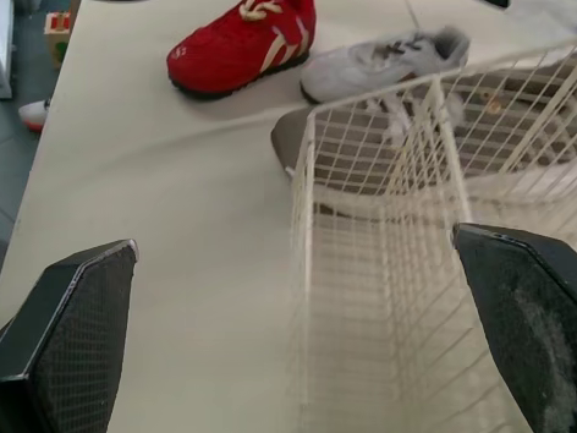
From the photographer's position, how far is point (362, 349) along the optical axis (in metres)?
0.318

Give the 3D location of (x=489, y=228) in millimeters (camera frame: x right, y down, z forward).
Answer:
(39, 2, 94)

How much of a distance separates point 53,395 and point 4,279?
296 millimetres

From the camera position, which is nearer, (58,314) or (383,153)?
(58,314)

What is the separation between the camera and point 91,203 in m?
0.355

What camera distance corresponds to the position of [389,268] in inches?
14.24

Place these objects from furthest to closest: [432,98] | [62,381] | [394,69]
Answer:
[394,69] → [432,98] → [62,381]

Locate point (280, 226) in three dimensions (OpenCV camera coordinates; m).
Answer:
(-0.007, 0.008, 0.371)

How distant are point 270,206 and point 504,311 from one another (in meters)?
0.305

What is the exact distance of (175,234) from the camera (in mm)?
349

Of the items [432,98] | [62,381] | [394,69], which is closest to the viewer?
[62,381]

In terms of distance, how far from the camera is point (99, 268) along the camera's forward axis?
3.11 inches

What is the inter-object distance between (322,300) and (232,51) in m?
0.240

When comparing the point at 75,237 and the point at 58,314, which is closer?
the point at 58,314

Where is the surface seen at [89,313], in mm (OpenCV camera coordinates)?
(-32, 15, 73)

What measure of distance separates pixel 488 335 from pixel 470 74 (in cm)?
20.5

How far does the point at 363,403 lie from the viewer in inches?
11.64

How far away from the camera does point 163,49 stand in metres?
0.482

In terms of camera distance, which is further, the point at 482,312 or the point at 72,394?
the point at 482,312

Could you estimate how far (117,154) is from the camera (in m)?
0.389

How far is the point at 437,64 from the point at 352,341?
26.7 cm

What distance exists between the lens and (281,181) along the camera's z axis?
0.400m

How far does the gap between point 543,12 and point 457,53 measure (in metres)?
0.319
